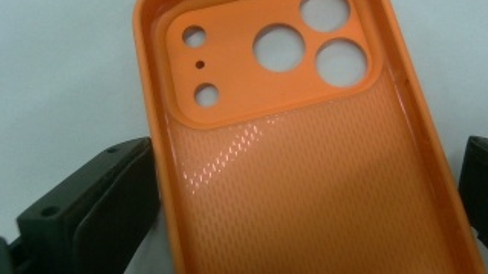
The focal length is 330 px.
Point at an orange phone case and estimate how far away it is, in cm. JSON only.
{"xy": [309, 169], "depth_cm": 9.6}
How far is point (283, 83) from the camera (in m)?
0.101
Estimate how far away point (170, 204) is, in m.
0.082
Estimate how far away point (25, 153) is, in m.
0.098
